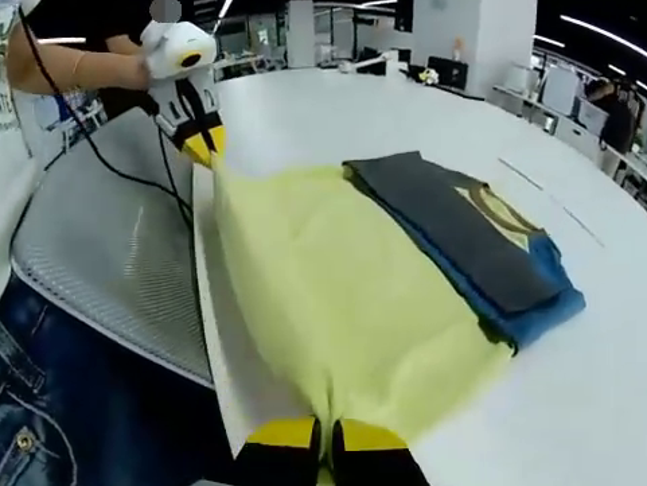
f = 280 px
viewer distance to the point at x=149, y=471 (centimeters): 12.0
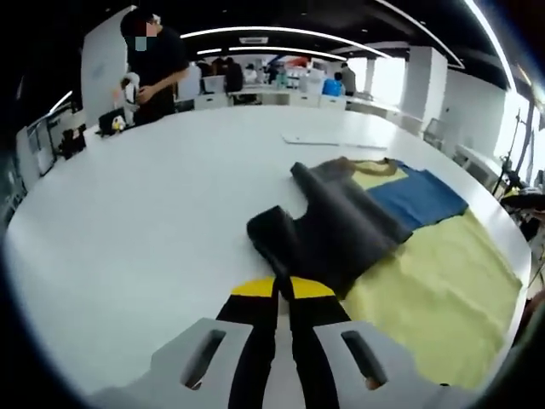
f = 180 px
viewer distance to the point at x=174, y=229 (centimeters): 18.4
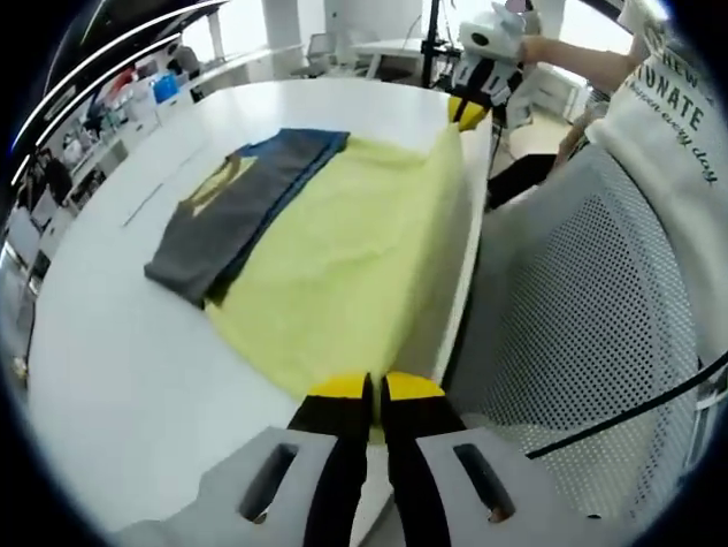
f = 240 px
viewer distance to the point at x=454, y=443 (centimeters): 5.5
